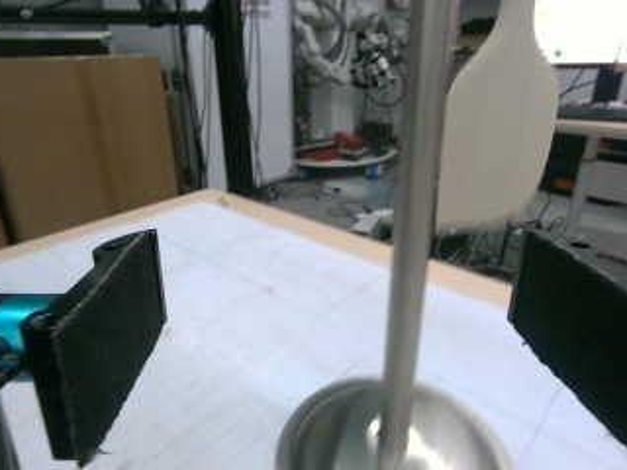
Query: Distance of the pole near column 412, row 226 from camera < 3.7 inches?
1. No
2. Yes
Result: 1
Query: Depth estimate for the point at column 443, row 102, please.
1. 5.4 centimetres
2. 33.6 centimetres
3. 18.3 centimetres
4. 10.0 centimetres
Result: 3
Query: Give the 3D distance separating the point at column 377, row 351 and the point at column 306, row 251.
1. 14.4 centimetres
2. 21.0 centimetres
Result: 2
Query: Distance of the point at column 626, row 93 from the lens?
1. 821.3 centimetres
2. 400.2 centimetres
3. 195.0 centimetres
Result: 3
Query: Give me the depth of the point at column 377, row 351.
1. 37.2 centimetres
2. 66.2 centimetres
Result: 1
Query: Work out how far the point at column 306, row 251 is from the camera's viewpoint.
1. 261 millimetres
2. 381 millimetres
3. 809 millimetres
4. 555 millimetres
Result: 4
